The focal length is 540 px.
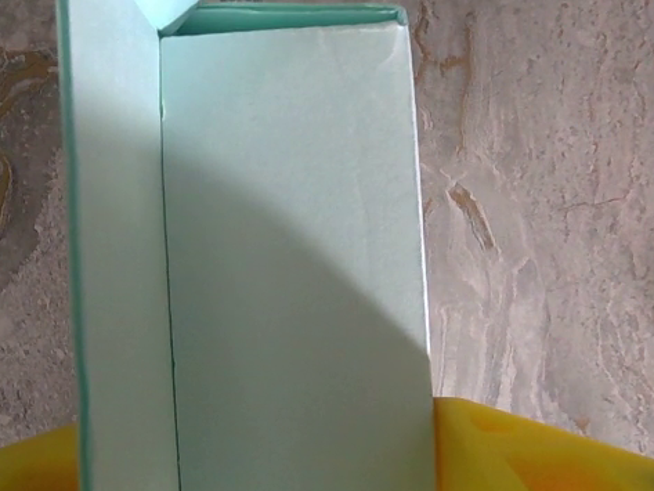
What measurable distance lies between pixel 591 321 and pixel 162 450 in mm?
154

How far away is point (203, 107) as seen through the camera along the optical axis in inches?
3.22

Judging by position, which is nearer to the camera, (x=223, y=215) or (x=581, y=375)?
(x=223, y=215)

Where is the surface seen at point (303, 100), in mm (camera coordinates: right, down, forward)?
(-4, -22, 82)

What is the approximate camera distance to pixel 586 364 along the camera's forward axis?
0.185 m

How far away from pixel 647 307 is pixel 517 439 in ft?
0.438

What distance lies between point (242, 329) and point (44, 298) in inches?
5.73

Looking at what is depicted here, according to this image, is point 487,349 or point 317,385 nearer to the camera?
point 317,385

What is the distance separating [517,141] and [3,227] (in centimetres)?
18.8

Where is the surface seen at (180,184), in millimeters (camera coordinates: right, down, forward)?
(-23, -9, 82)

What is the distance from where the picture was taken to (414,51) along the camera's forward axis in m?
0.186

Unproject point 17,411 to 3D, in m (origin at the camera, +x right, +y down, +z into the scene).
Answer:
(-0.116, 0.062, 0.197)

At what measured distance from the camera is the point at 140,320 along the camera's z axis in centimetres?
6.7

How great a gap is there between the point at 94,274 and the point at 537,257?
0.533ft

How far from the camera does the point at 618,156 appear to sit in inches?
7.20

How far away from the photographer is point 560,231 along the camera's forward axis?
185mm

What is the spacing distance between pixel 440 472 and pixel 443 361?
0.103 m

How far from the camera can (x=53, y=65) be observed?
19.3cm

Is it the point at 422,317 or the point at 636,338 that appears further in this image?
the point at 636,338

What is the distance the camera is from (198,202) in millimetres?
82

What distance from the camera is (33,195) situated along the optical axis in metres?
0.195
